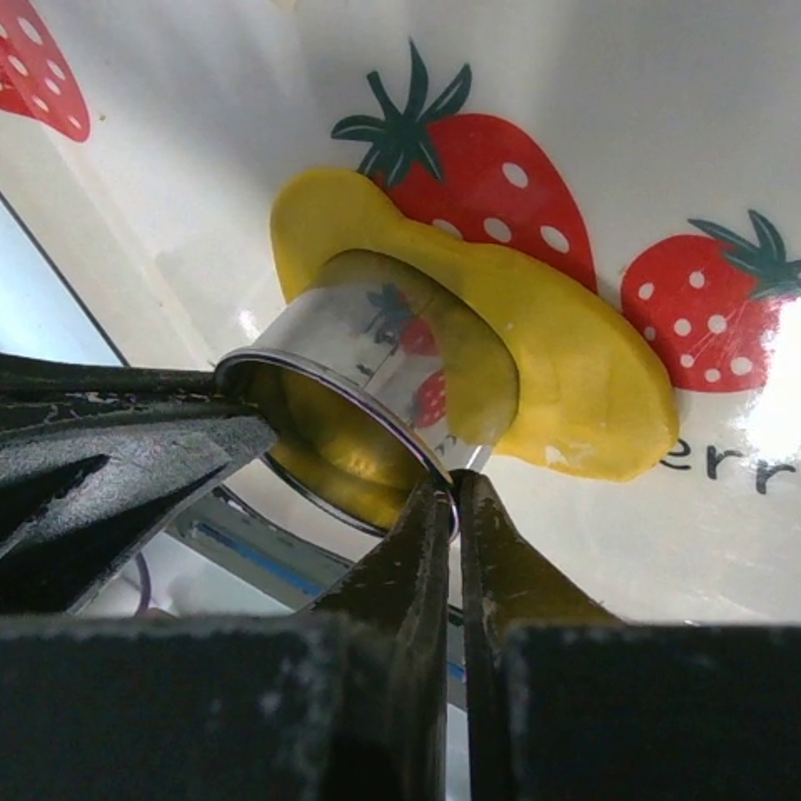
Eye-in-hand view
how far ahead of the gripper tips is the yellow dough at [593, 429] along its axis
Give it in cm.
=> 0.9 centimeters
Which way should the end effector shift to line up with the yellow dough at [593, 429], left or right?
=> right
